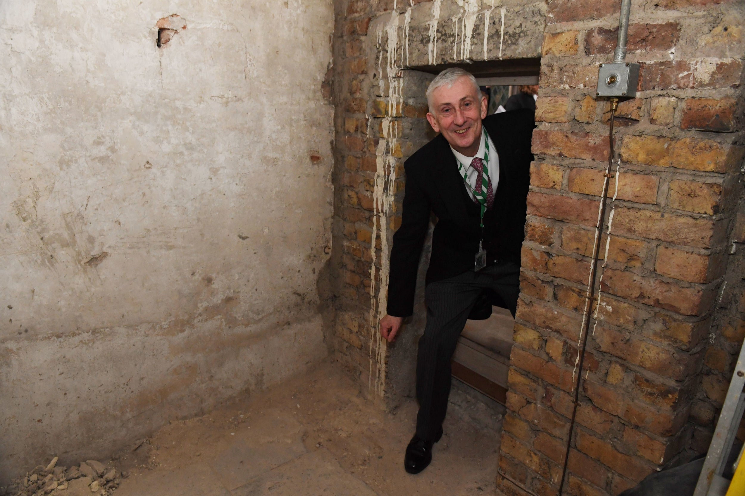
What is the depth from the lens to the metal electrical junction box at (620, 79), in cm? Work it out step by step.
Opposite edges: (598, 79), (638, 79)
Real size across the line of sight ≈ 11.6 cm
Size in the image = 638 - 598 = 40 px
Focal length ≈ 480 px
Depth = focal length * real size / size in the image = 480 * 11.6 / 40 = 139.2 cm
